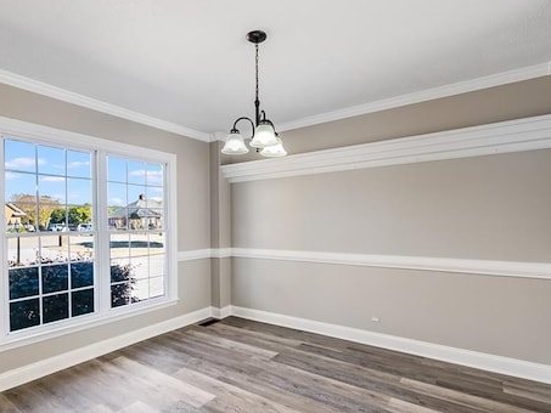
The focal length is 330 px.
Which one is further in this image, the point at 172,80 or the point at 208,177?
the point at 208,177

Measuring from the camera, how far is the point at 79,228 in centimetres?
332

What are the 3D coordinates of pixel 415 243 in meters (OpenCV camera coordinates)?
(1.47, 0.41, 3.65)

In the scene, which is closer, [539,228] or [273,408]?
[273,408]

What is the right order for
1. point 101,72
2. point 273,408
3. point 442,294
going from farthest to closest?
1. point 442,294
2. point 101,72
3. point 273,408

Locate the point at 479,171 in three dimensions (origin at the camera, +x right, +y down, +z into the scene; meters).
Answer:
(1.94, -0.32, 3.39)

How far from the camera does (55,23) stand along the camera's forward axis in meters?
2.18

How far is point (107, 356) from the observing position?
3.31m

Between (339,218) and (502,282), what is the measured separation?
1.69 metres

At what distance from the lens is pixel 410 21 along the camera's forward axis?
2449 millimetres

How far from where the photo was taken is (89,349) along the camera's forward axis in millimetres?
3245

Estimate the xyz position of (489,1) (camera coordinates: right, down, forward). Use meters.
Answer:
(1.33, -1.28, 2.31)

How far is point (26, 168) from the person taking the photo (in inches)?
115

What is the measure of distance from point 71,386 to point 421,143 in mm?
4078

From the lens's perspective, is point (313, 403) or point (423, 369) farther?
point (423, 369)

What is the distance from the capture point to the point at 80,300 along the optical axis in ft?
10.7

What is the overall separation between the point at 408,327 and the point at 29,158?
13.8 ft

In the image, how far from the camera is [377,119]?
13.0ft

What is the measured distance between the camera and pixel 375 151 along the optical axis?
385 centimetres

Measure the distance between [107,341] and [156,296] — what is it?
83cm

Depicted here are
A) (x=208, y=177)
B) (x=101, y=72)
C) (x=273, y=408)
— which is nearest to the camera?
(x=273, y=408)

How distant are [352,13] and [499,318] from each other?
9.72ft

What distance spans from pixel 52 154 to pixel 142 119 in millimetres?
1164
